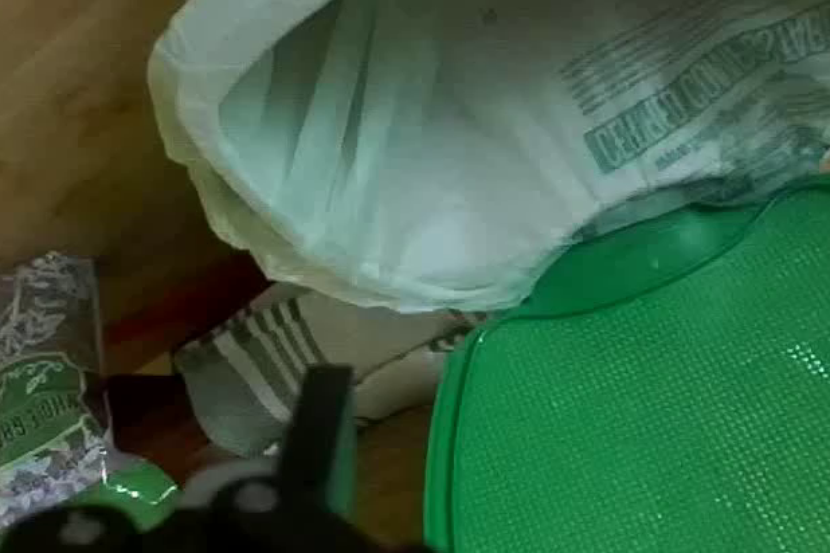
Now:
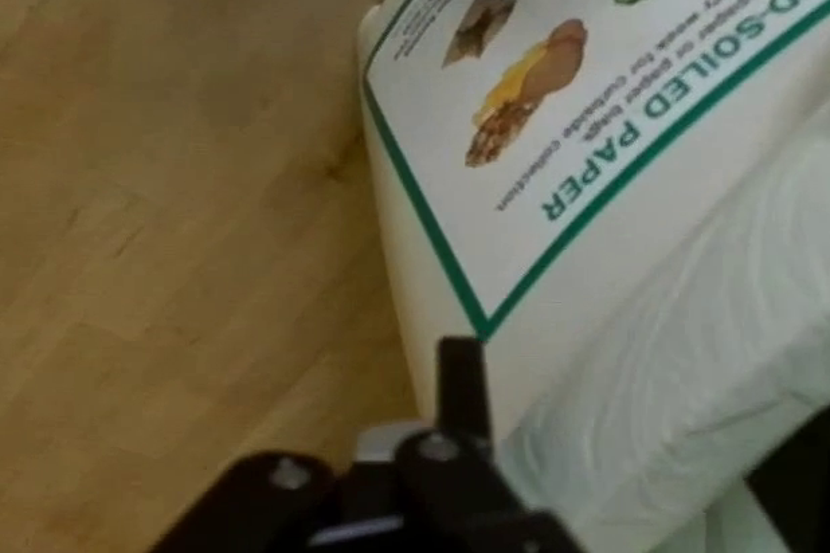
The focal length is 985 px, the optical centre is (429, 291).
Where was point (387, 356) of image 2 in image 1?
out of view
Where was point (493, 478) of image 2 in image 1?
on the gripper
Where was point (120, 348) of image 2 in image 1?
out of view
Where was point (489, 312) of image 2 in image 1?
out of view
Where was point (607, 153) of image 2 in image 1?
out of view
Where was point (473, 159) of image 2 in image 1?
out of view
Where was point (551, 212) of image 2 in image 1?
out of view
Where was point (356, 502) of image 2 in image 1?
on the gripper
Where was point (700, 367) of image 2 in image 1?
out of view
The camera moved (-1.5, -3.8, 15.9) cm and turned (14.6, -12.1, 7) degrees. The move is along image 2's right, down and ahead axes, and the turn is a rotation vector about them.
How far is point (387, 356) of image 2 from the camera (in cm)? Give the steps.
Match in image 1: out of view, so can't triangulate
Depth: about 41.9 cm
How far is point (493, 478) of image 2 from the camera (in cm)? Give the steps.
Match in image 1: it moves with the camera, so can't triangulate
Depth: about 11.9 cm
